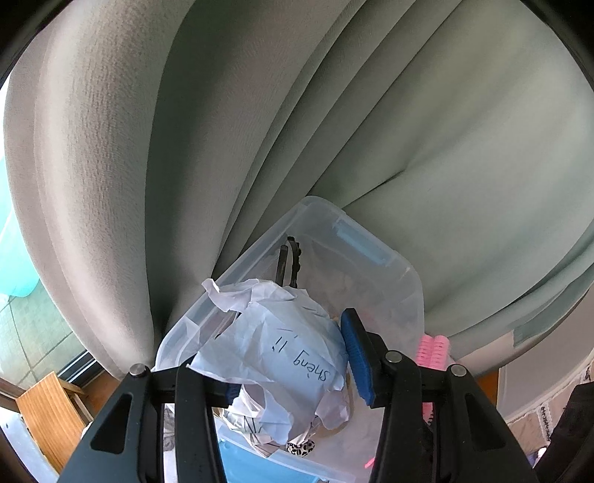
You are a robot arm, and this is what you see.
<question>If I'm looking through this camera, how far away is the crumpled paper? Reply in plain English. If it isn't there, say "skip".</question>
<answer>Close to 86 millimeters.</answer>
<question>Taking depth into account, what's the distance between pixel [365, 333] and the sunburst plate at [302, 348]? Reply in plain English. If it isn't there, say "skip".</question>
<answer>skip</answer>
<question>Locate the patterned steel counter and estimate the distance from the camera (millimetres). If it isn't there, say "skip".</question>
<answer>skip</answer>
